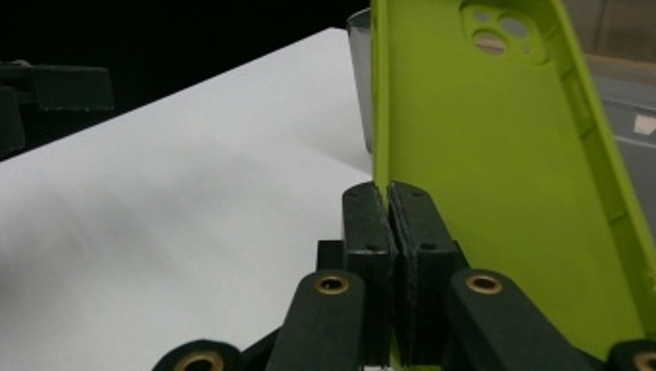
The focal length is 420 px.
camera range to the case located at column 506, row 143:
120 millimeters
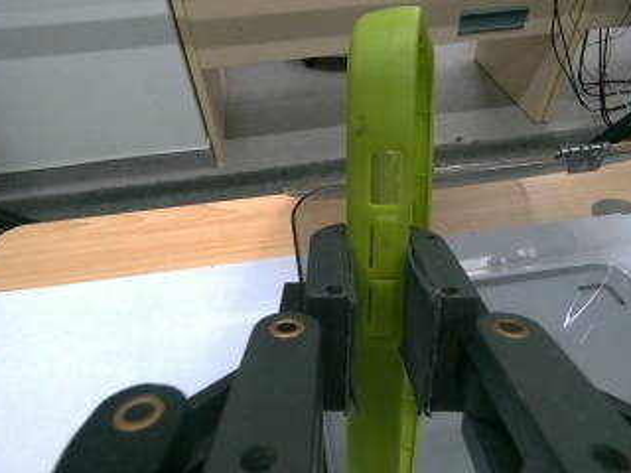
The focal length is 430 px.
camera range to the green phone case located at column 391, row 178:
89 millimeters
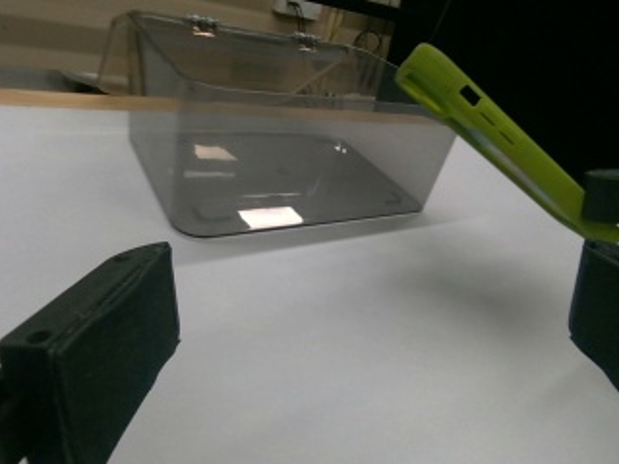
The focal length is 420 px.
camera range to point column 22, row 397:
57 millimeters
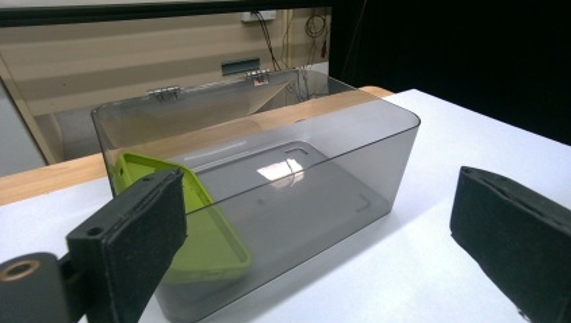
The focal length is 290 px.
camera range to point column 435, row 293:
218 millimeters
